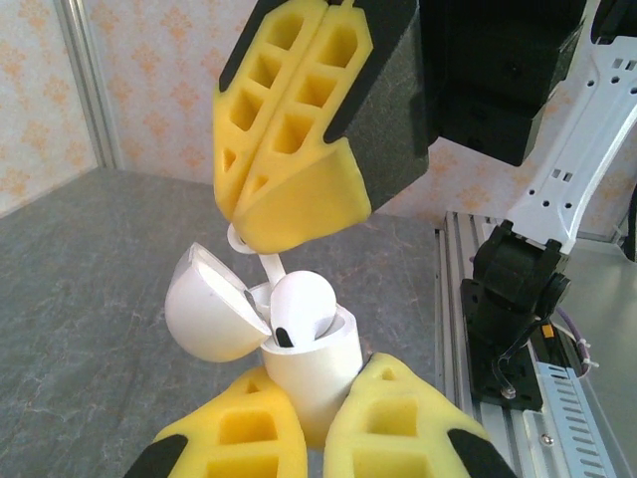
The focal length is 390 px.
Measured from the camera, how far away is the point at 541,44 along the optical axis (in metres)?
0.100

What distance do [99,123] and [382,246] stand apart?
632 mm

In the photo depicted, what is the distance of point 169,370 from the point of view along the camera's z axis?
16.27 inches

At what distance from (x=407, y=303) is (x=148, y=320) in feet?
1.079

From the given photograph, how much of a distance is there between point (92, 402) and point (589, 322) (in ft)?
1.967

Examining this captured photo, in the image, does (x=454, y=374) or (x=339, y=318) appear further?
(x=454, y=374)

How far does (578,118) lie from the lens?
359 millimetres

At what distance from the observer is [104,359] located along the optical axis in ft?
1.376

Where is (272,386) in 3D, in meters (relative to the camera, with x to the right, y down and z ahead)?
(-0.008, 0.029, 0.078)

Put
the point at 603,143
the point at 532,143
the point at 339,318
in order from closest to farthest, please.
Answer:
the point at 339,318
the point at 532,143
the point at 603,143

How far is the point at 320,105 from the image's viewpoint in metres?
0.106

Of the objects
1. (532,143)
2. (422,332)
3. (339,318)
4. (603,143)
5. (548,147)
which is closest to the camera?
(339,318)

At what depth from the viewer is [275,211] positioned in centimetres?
10.4

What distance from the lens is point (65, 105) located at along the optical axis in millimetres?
746

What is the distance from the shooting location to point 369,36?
0.304ft

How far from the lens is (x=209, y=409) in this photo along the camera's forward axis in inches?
2.77

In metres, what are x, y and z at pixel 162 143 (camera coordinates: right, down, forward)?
(-0.318, -0.202, 0.822)

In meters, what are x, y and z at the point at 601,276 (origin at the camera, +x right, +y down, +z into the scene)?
(0.446, 0.056, 0.601)

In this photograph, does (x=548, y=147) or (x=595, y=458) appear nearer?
(x=595, y=458)

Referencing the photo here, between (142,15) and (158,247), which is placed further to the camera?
(142,15)

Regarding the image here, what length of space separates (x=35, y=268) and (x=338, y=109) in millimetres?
600

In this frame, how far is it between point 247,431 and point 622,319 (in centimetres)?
62.5
